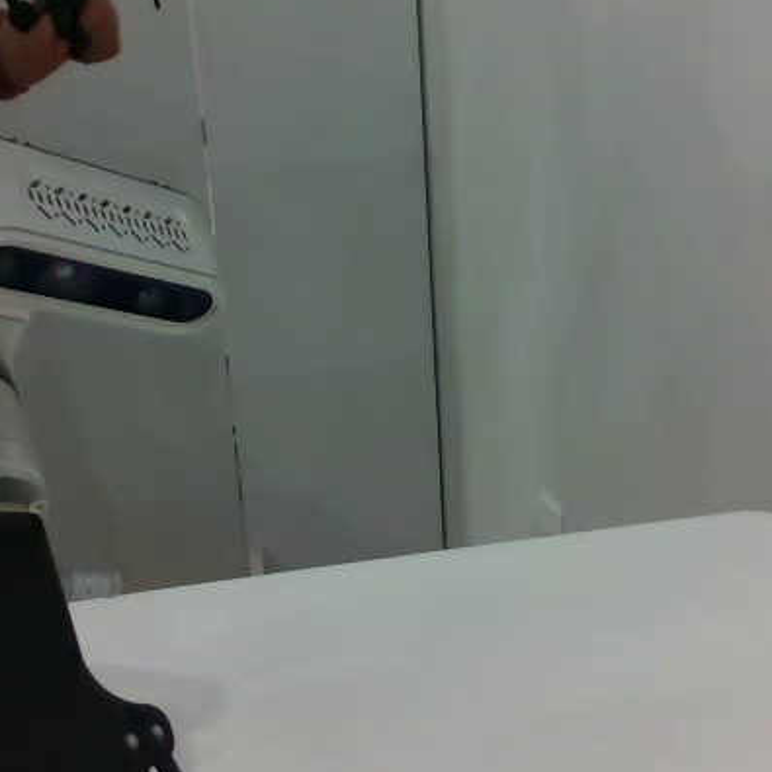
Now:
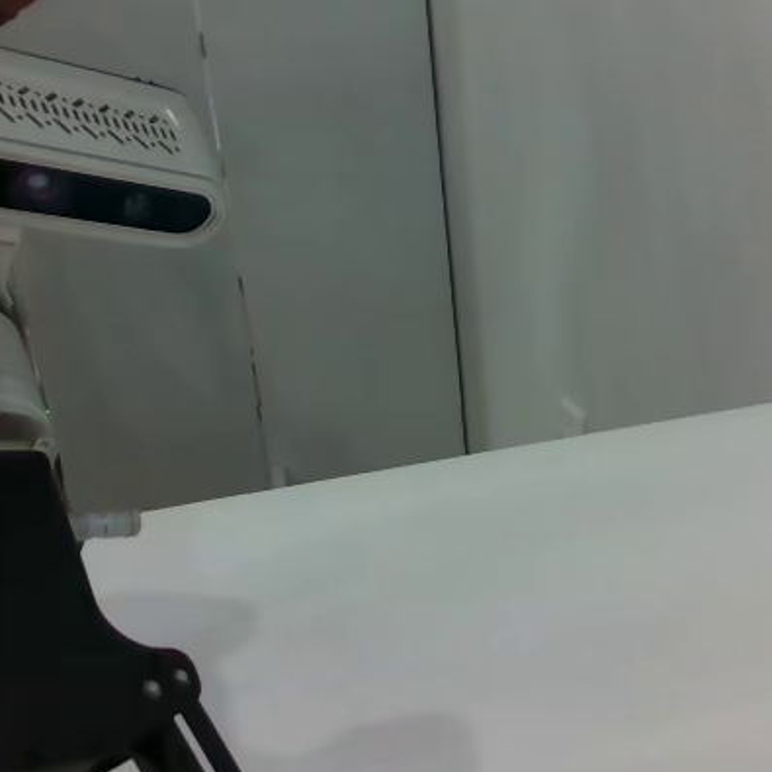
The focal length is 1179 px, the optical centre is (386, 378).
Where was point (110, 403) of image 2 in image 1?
[91, 474]
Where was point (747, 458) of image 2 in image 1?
[718, 564]
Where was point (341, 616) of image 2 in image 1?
[316, 702]
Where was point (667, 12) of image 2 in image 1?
[655, 128]
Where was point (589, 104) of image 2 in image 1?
[577, 209]
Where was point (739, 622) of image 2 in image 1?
[704, 727]
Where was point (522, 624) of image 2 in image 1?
[493, 719]
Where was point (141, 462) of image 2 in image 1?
[118, 535]
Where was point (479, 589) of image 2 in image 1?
[453, 681]
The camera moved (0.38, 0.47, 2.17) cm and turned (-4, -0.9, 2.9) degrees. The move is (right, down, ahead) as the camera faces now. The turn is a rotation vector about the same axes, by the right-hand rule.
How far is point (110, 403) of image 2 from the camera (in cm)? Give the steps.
In image 1: (91, 474)
Lens distortion: small
With the camera's turn undone = (91, 474) rotated by (4, 0.9, -2.9) degrees = (115, 406)
Parallax in x = 115 - 110 = 5 px, too small to triangulate
Depth: about 195.2 cm
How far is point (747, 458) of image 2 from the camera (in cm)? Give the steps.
In image 1: (718, 564)
Lens distortion: small
With the camera's turn undone = (718, 564) rotated by (4, 0.9, -2.9) degrees = (742, 464)
Parallax in y = 464 - 458 = 6 px, too small to triangulate
Depth: about 69.4 cm
